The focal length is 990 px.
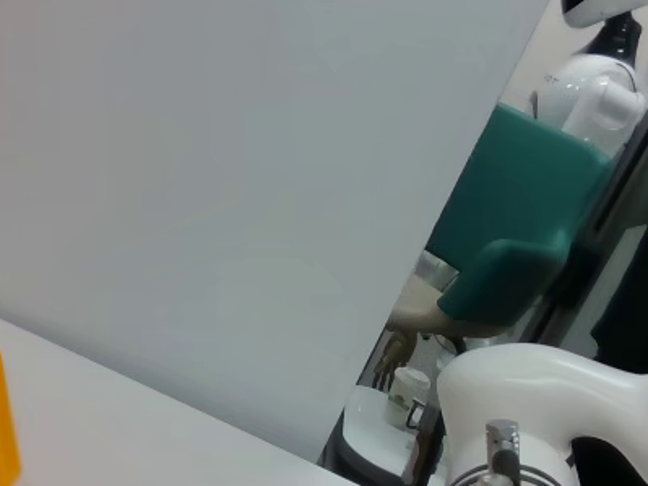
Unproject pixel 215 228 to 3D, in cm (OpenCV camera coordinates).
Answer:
(-8.9, -1.2, 80.5)

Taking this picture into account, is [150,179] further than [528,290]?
No

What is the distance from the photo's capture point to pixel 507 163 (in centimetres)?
174.3

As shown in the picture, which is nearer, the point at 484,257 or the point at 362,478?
the point at 484,257

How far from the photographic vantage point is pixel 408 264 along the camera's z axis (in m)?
0.804

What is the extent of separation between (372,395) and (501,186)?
0.803 meters

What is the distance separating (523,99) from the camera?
219.7 centimetres

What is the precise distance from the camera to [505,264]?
4.530 ft

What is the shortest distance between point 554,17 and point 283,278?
156.7 cm

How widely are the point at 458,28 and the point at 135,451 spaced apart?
395 millimetres

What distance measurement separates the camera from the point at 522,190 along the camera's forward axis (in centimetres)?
170.6

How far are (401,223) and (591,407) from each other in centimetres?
31.0

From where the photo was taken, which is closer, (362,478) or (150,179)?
(150,179)

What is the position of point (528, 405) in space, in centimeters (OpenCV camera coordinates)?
(10.3, 8.3, 51.2)

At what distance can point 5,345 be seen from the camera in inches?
30.67

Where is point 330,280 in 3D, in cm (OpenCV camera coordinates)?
(0.5, 3.1, 81.1)

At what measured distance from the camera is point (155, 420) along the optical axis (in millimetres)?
771

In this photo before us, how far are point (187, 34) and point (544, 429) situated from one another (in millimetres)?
422

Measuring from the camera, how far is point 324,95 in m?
0.773

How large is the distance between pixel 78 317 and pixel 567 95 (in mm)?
1337

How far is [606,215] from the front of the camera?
6.659ft

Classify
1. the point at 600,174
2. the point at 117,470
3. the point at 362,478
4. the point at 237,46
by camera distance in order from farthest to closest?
1. the point at 362,478
2. the point at 600,174
3. the point at 237,46
4. the point at 117,470

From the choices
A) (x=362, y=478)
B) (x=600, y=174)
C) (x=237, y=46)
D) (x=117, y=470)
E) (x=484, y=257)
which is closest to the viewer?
(x=117, y=470)
